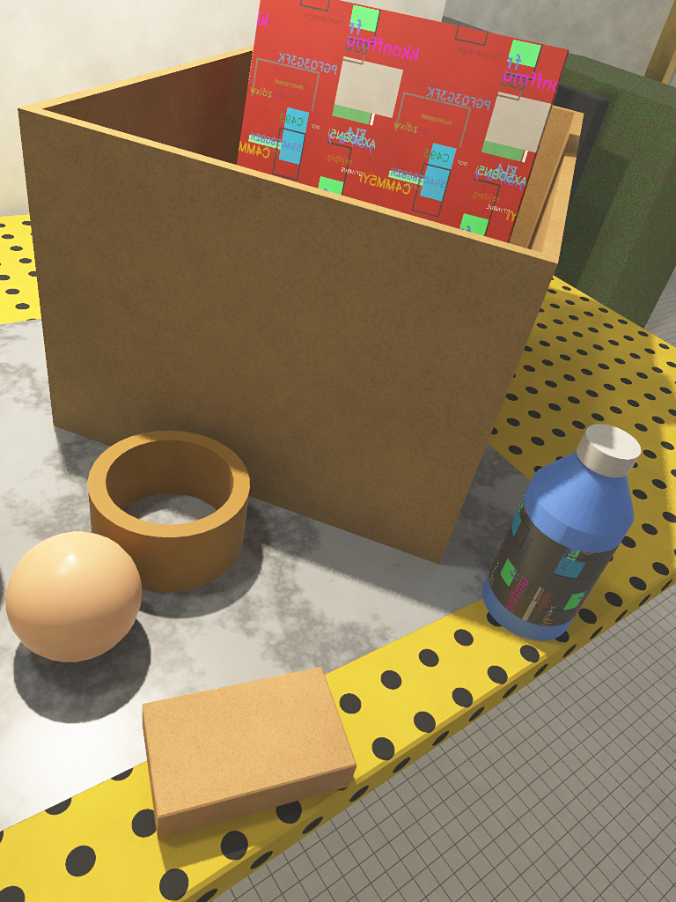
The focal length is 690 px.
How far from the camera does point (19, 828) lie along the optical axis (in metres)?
0.304

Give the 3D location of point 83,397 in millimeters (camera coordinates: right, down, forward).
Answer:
(-180, -38, 485)

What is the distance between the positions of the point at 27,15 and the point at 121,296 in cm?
45.3

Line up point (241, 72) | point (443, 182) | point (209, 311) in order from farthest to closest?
1. point (241, 72)
2. point (443, 182)
3. point (209, 311)

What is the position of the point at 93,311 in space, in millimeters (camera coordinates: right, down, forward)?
(-156, -89, 438)

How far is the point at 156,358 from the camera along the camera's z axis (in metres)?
0.444

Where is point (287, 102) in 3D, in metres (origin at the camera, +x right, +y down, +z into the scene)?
(-0.039, -0.265, 0.524)

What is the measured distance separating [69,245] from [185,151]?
10.1 centimetres

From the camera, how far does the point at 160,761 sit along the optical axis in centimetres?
31.3

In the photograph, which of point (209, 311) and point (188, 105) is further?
point (188, 105)

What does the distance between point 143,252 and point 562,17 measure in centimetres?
273.7

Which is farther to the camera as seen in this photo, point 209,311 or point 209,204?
point 209,311

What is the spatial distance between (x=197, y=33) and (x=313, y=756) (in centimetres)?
78.1

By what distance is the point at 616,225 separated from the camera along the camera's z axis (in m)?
2.292

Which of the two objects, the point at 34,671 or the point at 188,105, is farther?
the point at 188,105

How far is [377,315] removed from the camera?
37.8cm

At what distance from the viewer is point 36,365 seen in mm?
565

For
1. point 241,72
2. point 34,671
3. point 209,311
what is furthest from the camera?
point 241,72

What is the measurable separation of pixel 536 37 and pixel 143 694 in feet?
9.420

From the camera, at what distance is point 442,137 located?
505 millimetres

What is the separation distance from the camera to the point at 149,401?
467mm

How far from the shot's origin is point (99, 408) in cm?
48.6

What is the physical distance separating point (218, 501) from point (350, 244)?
199mm
